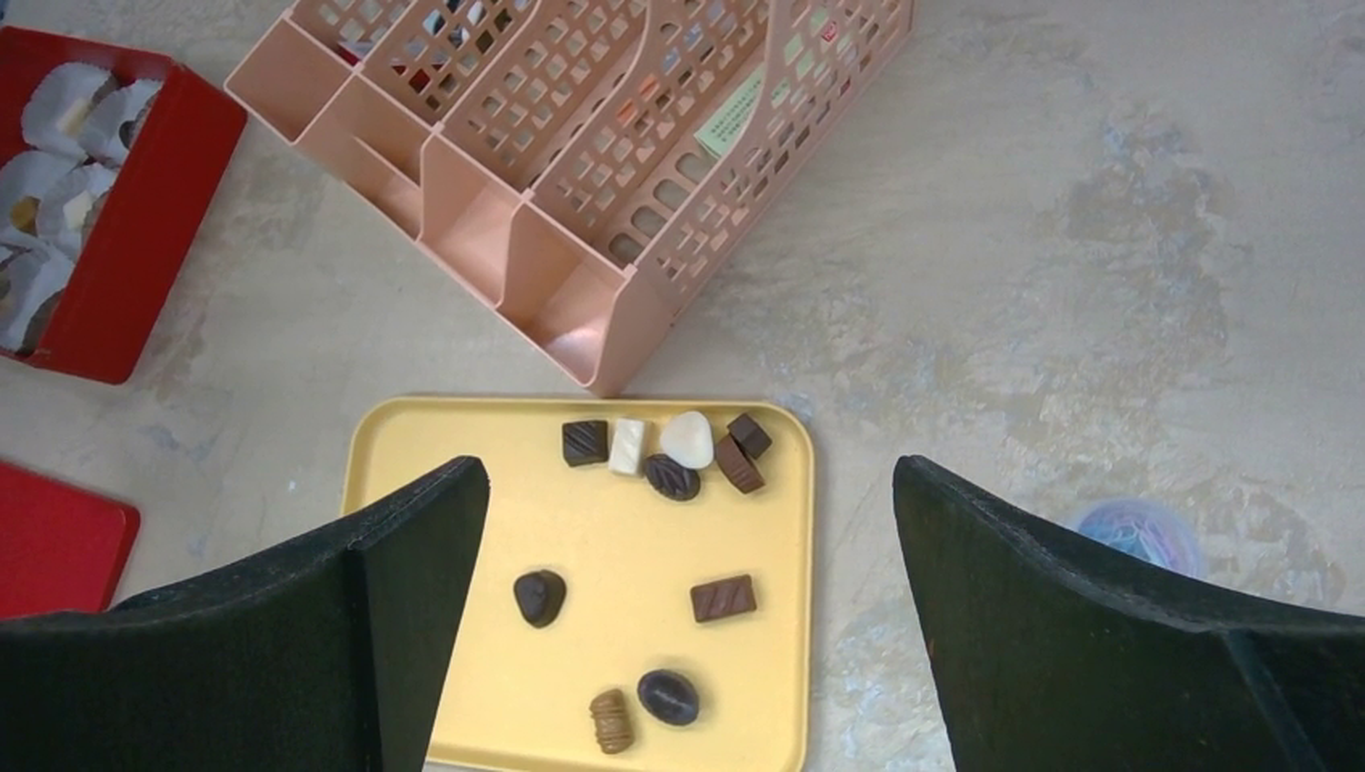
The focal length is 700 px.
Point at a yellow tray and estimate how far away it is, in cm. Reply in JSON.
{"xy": [585, 523], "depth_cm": 43.2}
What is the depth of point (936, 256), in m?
0.423
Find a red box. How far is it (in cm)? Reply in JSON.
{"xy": [144, 232], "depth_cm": 51.6}
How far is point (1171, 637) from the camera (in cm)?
6.3
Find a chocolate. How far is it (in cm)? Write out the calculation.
Pixel: (723, 599)
Edges: (693, 606), (752, 591)
Apparent span = √((752 - 693)² + (606 - 591)²) = 61 px
True span ≈ 3.5 cm
Distance = focal length × true span / apparent span = 700 × 3.5 / 61 = 40.2 cm
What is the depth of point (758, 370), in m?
0.431
